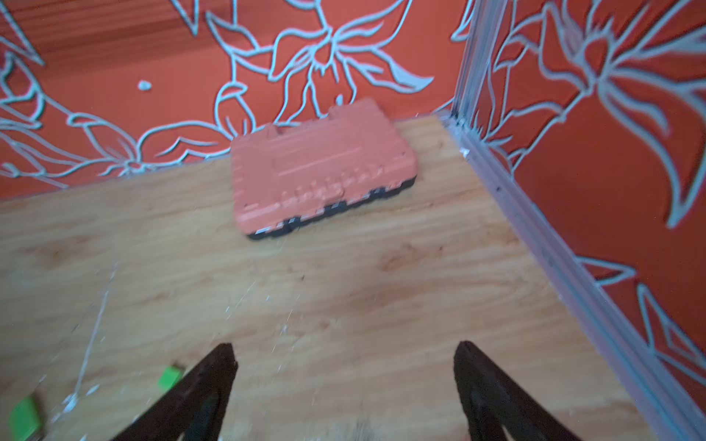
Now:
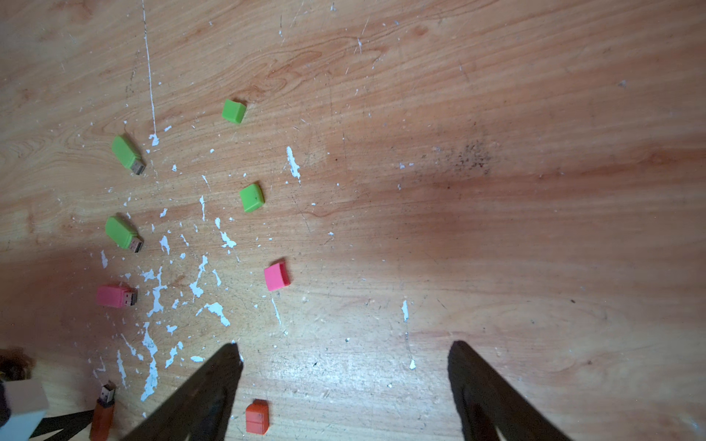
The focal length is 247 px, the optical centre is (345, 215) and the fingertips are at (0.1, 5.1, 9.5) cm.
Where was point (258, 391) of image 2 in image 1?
out of view
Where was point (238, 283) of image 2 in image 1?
out of view
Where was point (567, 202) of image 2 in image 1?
out of view
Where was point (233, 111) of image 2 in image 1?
[171, 377]
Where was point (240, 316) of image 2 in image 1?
out of view
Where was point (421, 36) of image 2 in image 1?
[325, 328]
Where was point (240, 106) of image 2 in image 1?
[178, 372]
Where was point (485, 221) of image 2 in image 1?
out of view
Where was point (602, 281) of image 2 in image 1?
out of view
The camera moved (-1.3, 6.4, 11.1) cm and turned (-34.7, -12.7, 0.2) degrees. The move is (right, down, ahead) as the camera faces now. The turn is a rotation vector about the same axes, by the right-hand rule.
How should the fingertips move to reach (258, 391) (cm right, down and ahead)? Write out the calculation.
Same point in image 1: out of view, so can't triangulate
Estimated depth: about 20.5 cm
Right of the camera: about -7.2 cm
Down from the camera: about 13.6 cm
Offset = (right, down, depth) - fingertips = (-7.2, 13.6, 20.5) - (0.1, 5.1, 9.5) = (-7.3, 8.5, 11.0) cm
If I closed now, would that point be between the fingertips? no
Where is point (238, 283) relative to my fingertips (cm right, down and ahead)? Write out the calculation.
Same point in image 1: out of view, so can't triangulate
Estimated depth: about 22.0 cm
Right of the camera: about -9.6 cm
Down from the camera: about 5.7 cm
Offset = (right, down, depth) - fingertips = (-9.6, 5.7, 22.0) - (0.1, 5.1, 9.5) = (-9.7, 0.6, 12.5) cm
If I closed now, would that point be between the fingertips? no
